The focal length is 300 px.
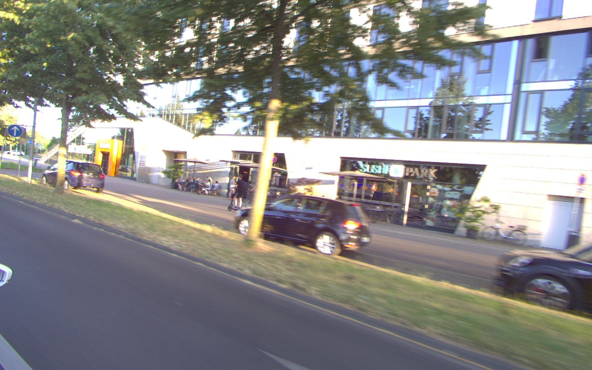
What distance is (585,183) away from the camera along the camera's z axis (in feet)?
36.6

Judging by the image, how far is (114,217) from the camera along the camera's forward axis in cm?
855

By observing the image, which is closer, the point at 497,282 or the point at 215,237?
the point at 497,282

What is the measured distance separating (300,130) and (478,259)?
7.16 m

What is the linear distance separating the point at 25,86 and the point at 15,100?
4748mm

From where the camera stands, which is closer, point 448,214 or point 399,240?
point 399,240

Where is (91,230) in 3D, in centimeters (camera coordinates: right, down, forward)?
(-496, 85, 733)

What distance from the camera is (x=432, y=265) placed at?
8.44 meters

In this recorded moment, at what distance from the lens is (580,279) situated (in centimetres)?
507

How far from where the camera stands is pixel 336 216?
7.74 metres

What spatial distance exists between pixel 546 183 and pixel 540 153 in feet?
4.58

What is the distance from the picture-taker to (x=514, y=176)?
15.0m

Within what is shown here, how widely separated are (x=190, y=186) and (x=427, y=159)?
19.1m

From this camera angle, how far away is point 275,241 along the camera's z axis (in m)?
9.19

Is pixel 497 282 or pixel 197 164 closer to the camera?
pixel 497 282

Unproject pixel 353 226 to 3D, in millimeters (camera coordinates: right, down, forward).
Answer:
(1416, 821, 7733)

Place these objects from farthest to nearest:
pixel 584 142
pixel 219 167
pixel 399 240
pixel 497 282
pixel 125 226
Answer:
pixel 219 167
pixel 584 142
pixel 399 240
pixel 125 226
pixel 497 282

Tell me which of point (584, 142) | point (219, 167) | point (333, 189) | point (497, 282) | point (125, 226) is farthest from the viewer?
point (219, 167)

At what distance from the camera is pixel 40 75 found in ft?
40.4

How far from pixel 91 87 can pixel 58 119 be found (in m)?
3.38

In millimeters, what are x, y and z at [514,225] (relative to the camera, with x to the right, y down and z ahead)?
(10632, 1541, 14929)

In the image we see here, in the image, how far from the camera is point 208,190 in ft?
79.5

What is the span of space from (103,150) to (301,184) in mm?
27616
